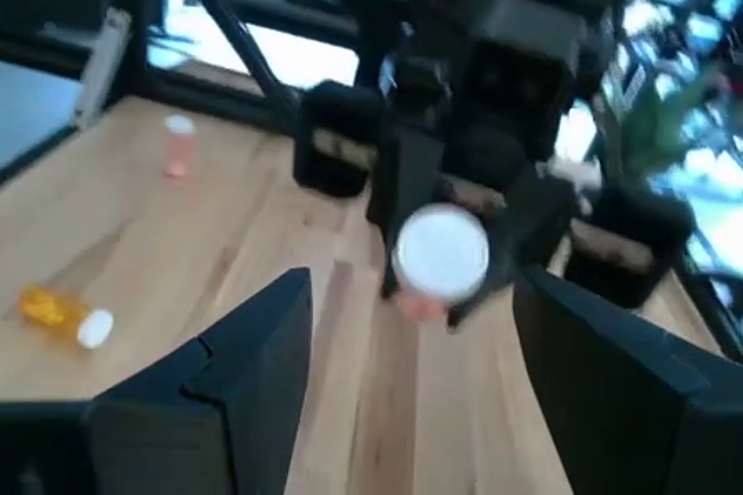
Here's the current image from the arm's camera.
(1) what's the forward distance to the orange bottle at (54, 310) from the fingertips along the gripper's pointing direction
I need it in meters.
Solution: 0.233 m forward.
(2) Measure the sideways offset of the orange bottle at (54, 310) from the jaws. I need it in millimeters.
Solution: 237 mm to the left to line up with the orange bottle at (54, 310).
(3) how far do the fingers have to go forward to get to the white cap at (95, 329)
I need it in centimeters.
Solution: The white cap at (95, 329) is 22.1 cm ahead.
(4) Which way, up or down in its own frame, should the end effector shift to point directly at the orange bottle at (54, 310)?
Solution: For pointing at the orange bottle at (54, 310), the required vertical shift in the gripper's frame is down.
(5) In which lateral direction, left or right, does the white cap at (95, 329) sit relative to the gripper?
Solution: Should be left.
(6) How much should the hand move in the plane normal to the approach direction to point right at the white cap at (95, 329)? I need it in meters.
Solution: The alignment correction needed for the white cap at (95, 329) in the gripper's own frame is 0.202 m to the left and 0.162 m down.
